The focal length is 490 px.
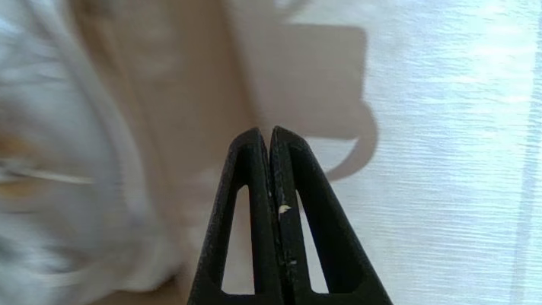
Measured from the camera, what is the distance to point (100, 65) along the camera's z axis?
0.611ft

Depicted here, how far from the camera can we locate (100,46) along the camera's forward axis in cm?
18.5

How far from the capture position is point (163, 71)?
7.51 inches

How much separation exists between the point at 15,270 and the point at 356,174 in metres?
0.16

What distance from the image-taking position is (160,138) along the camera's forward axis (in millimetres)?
199

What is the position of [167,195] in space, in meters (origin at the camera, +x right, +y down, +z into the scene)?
(-0.045, 0.019, 0.206)

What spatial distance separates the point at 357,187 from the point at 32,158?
0.467ft

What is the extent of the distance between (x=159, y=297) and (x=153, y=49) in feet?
0.39

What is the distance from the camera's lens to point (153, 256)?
212mm

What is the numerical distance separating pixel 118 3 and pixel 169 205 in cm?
8.5

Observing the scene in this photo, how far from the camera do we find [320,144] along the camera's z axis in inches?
8.65

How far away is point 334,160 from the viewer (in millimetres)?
223

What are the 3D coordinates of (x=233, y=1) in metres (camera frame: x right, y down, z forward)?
(-0.015, -0.058, 0.189)

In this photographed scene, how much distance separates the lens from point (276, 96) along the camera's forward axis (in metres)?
0.20

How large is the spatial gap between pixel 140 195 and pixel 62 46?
68 mm

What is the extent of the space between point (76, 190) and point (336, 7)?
0.13 meters

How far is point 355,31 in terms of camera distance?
199 millimetres

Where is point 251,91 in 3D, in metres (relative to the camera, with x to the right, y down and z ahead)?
(-0.008, -0.024, 0.198)
